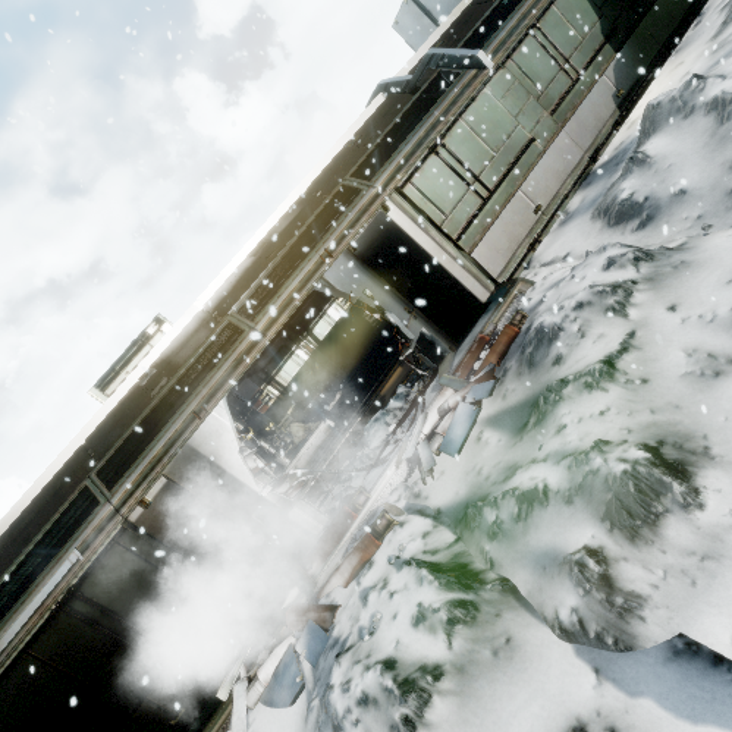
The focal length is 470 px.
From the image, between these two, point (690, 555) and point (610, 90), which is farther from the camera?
point (610, 90)

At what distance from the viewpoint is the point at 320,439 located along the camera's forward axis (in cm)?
1431

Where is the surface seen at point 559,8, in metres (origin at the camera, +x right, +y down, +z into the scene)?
(4.10, -7.54, 9.99)

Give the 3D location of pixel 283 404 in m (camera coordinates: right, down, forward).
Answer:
(-2.79, 1.31, 16.09)

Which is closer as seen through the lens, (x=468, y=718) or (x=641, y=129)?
(x=468, y=718)

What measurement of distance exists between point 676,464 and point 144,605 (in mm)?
7225

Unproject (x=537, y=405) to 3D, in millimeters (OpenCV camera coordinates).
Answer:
(2004, 461, 5401)

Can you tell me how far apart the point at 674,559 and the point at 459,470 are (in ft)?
9.93

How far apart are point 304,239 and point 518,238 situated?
6565 millimetres

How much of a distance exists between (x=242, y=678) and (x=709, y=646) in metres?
5.86

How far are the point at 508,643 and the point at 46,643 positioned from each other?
6.45m

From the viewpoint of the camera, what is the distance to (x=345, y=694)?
4.26 metres

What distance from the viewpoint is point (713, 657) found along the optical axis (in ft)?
10.4

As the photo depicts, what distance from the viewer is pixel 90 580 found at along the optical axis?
6818mm

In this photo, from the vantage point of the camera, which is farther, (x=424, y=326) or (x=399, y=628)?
(x=424, y=326)

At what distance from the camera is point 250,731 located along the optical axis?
600 centimetres

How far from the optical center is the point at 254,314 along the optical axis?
46.8 feet

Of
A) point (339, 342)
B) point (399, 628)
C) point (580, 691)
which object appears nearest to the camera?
point (580, 691)

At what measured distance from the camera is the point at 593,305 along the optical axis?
570 centimetres

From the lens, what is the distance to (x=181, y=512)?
7415mm

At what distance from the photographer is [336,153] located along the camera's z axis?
11675 millimetres

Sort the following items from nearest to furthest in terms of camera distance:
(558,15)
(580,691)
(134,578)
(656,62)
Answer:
(580,691)
(134,578)
(558,15)
(656,62)

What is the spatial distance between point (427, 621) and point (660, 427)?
2.85 meters
